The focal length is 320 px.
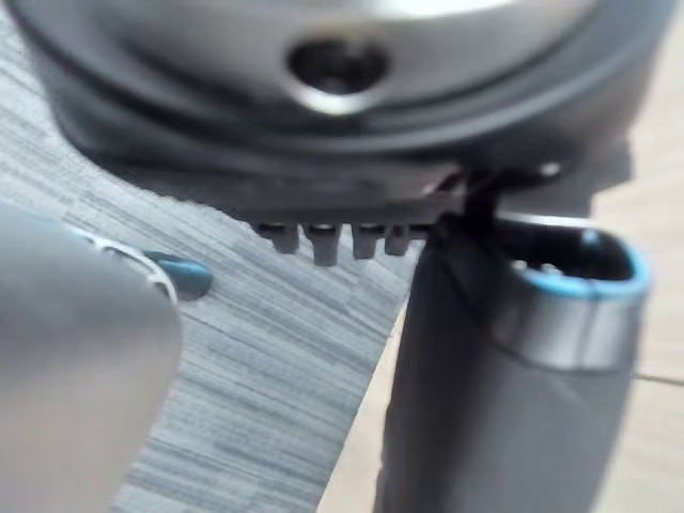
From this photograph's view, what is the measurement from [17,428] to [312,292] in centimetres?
47.6

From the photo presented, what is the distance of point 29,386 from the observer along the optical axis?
0.399 ft

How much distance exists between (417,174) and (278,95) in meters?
0.02

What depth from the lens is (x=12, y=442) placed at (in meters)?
0.12

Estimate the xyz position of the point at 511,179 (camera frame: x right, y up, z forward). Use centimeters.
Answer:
(2.4, 1.5, 5.0)

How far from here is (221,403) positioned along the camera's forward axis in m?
0.52

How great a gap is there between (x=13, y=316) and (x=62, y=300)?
2.4 centimetres

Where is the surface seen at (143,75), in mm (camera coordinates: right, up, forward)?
(-27, 25, 40)

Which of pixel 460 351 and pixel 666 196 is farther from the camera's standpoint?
pixel 666 196

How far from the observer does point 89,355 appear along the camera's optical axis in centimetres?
15.0

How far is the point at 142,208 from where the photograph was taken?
494mm

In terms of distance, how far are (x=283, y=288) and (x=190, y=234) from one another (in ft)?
0.57

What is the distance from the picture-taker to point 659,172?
0.33m

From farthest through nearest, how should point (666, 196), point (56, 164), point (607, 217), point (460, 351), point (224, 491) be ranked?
point (224, 491) → point (56, 164) → point (607, 217) → point (666, 196) → point (460, 351)

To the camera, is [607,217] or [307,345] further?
[307,345]

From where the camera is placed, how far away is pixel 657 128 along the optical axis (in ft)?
1.16

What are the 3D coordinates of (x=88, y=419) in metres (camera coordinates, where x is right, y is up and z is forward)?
(-0.130, -0.069, 0.153)

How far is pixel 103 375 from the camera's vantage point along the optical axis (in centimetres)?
15.9

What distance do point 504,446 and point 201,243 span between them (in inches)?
21.96

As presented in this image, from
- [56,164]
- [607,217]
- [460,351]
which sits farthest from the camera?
[56,164]

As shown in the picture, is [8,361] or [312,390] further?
[312,390]

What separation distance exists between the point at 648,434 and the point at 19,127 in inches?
31.94

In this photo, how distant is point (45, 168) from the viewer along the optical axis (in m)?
0.45
